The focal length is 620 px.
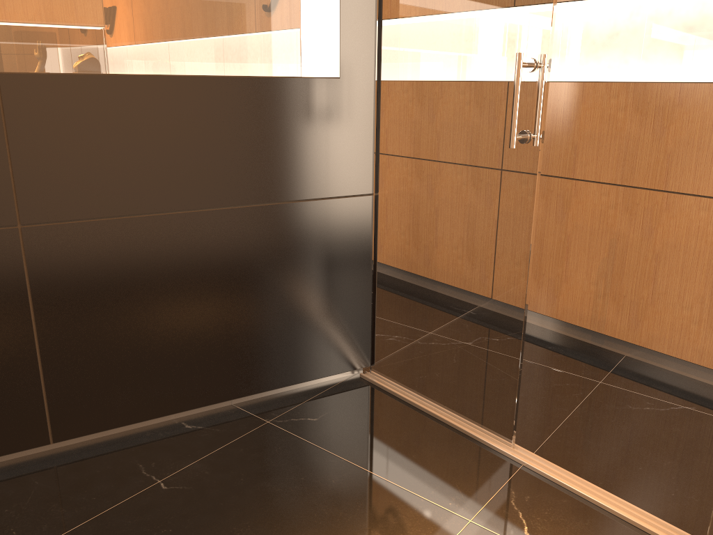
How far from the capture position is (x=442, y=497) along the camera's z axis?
7.30ft

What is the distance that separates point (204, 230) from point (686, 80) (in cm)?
231

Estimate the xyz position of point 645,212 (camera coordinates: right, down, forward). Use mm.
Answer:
(1470, -278, 3138)

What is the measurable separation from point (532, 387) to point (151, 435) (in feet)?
5.87

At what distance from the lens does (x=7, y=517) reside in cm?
210

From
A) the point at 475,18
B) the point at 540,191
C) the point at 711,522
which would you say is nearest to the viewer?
the point at 711,522

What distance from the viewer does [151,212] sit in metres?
2.40

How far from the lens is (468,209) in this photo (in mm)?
2455

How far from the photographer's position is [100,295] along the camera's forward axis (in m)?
2.38

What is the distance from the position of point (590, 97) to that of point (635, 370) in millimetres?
1451

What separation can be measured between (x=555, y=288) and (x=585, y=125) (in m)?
0.94

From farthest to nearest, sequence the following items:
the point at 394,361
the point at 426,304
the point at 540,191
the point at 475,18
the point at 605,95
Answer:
the point at 540,191, the point at 605,95, the point at 394,361, the point at 426,304, the point at 475,18

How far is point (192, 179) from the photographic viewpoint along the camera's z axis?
245 centimetres

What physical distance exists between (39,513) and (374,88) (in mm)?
2112

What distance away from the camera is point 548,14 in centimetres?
205

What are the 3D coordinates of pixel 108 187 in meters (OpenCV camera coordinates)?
(-0.92, -0.30, 2.30)

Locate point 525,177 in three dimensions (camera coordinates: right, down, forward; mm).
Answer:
(610, -326, 2229)

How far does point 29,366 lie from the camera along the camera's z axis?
2.32m

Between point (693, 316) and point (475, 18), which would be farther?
point (693, 316)

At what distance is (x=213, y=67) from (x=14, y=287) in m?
1.09

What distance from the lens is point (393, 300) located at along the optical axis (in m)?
2.90

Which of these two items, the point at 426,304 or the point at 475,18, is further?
the point at 426,304

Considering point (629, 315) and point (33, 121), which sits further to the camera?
point (629, 315)
